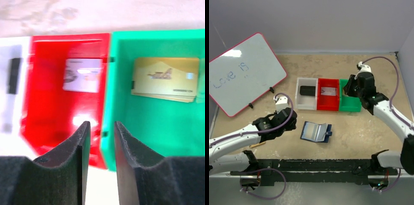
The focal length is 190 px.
What is the projected distance from the fingertips to the red bin at (47, 107) along the approach direction (inches)? -> 4.0 in
Camera view: the red bin at (47, 107) left or right of the gripper? -> left
How far ahead, along the approach direction, is the silvery card at (81, 75) from the gripper fingers (inches)? -> 6.3 in
What lateral correction lines the TCP up with the silvery card at (81, 75) (inches)? -> 1.5 in to the left
